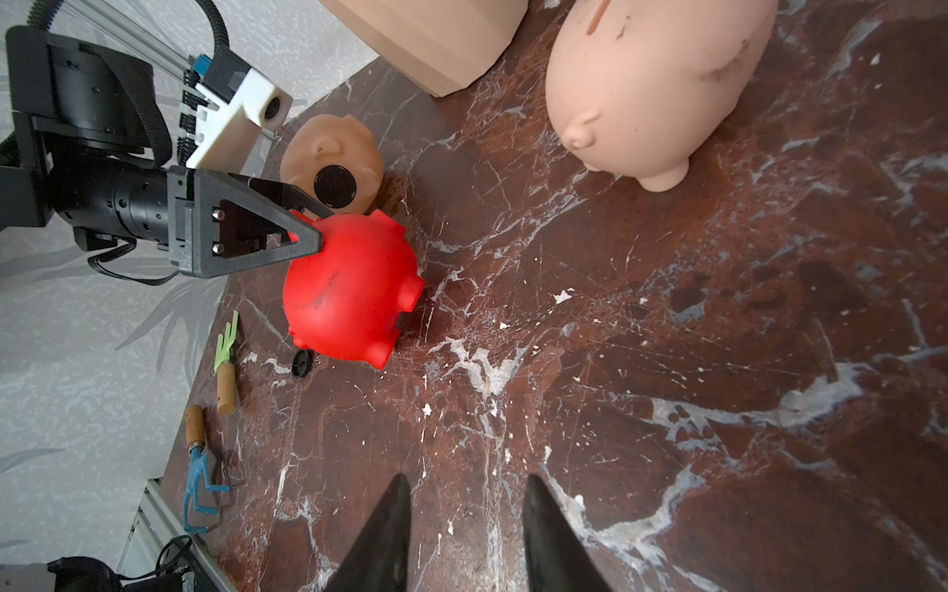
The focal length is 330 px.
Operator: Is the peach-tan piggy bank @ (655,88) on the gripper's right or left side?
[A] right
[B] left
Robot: A
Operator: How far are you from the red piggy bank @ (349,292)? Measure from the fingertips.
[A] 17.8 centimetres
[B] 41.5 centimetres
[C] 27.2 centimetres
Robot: A
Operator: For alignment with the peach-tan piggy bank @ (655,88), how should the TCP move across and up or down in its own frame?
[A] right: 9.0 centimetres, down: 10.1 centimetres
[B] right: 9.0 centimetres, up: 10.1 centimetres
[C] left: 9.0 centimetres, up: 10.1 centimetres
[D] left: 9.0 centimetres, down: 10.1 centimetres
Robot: B
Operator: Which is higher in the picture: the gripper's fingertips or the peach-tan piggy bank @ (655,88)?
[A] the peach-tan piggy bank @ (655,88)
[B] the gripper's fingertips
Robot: A
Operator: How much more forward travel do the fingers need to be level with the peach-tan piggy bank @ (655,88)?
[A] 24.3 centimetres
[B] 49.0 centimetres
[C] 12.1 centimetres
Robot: C
